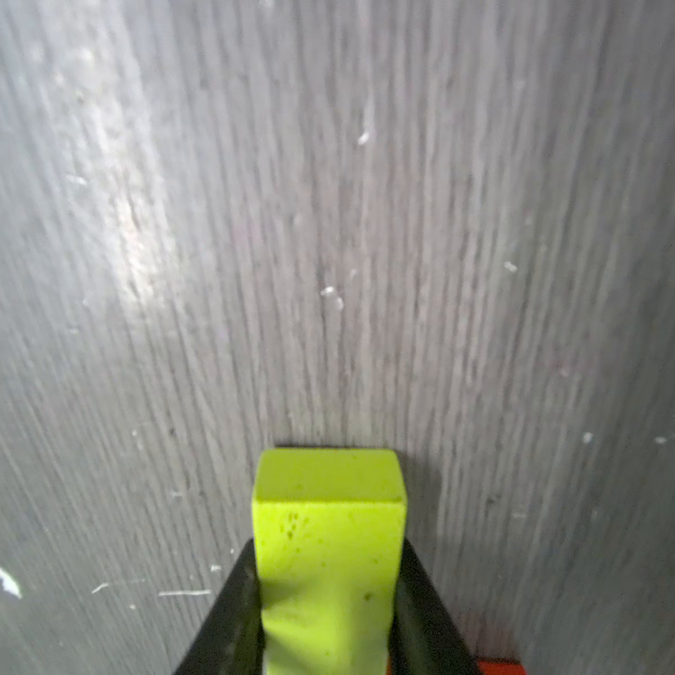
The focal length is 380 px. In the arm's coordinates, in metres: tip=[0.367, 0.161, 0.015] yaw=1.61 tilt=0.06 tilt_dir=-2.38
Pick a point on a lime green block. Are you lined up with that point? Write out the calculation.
Lime green block: at (331, 498)
Where the gripper would land: (334, 556)
Offset right in the picture ≈ -0.001 m
Offset up in the picture ≈ 0.032 m
Picture right, in the arm's axes = (cos(yaw), sin(yaw)) = (cos(1.61), sin(1.61)) = (-0.039, 0.999)
Picture up, in the arm's axes = (-sin(yaw), cos(yaw)) = (-0.999, -0.039)
Move = offset right * picture right + offset up * picture up = -0.001 * (-0.039, 0.999) + 0.032 * (-0.999, -0.039) = (-0.032, -0.002) m
Target = tip + move = (0.367, 0.161) + (-0.032, -0.002) = (0.335, 0.159) m
Distance to move = sqrt((-0.032)^2 + (-0.002)^2) = 0.032 m
Lined up (within 0.02 m)? 0.032 >= 0.02, so no
